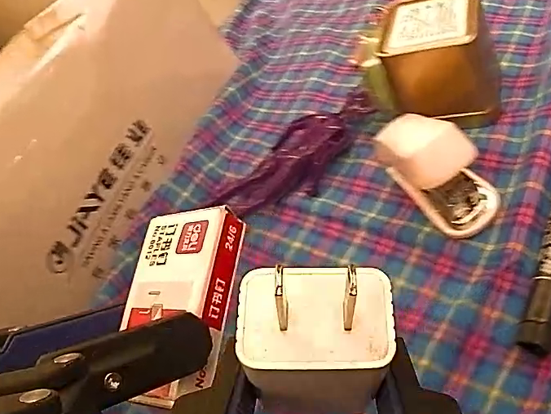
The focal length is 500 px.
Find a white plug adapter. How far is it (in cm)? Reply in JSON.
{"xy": [315, 332], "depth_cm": 9.5}
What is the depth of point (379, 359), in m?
0.091
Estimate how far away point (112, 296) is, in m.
0.250
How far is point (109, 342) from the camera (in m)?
0.125
